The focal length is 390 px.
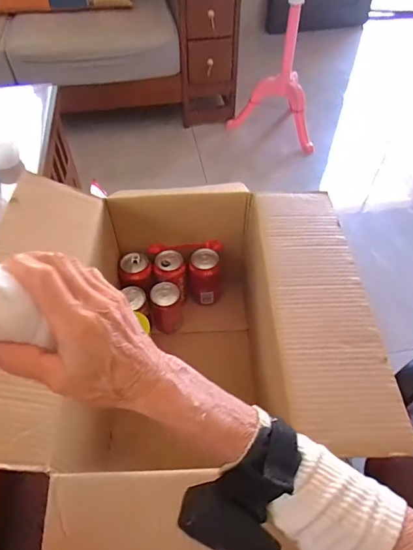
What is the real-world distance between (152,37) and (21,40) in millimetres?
561

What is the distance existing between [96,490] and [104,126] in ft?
6.12

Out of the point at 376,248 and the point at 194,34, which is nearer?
the point at 376,248

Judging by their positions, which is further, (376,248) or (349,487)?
(376,248)

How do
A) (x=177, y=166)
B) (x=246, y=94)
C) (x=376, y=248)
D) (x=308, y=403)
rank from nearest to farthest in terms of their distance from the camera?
(x=308, y=403)
(x=376, y=248)
(x=246, y=94)
(x=177, y=166)

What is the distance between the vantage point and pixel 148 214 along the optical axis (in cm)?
77.1

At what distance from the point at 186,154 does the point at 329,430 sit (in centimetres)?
162.6

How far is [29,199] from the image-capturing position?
60.9 centimetres

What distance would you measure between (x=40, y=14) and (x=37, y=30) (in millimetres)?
65

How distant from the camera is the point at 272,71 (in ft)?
5.31

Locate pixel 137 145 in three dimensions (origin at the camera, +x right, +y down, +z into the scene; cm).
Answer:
(-33.9, -64.3, 194.7)

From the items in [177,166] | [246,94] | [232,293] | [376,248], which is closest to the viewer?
[232,293]

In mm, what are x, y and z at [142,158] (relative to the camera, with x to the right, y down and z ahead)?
(-318, -578, 1958)

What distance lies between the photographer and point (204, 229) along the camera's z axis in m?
0.78

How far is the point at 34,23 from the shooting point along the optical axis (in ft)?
5.53

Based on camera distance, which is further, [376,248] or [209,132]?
[209,132]

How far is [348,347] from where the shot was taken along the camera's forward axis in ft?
1.61

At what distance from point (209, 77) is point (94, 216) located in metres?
1.25

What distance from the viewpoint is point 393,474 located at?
48.8 centimetres

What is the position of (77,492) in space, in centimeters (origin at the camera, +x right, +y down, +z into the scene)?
(-13.0, 22.1, 39.7)

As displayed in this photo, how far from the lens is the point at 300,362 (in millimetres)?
486

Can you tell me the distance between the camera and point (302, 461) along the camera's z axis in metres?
0.28

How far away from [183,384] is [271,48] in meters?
1.63
